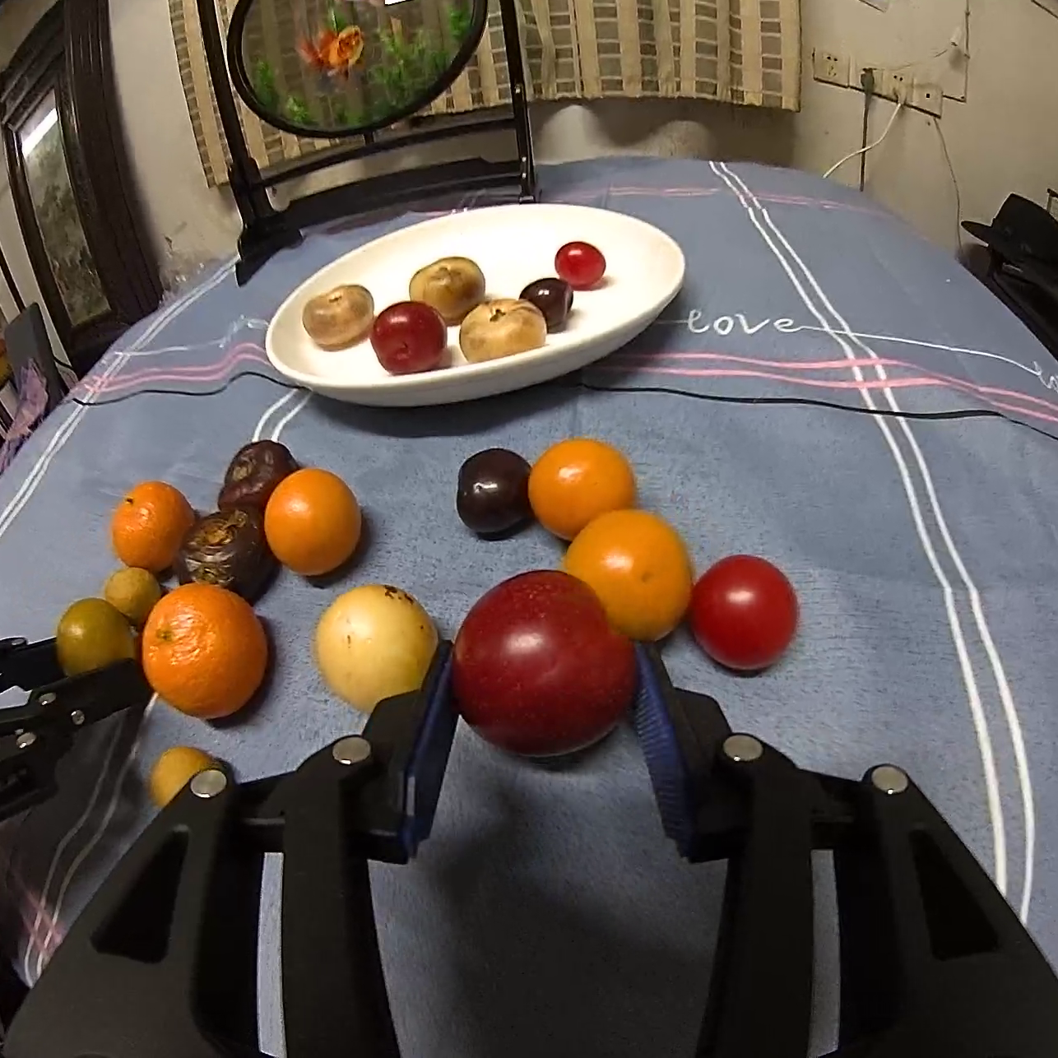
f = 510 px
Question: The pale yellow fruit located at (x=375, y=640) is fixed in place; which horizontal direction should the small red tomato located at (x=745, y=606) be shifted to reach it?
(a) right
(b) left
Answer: b

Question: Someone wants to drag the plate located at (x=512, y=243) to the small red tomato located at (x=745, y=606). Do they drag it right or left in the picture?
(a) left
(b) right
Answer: b

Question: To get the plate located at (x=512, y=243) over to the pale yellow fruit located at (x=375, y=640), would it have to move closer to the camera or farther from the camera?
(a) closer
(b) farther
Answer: a

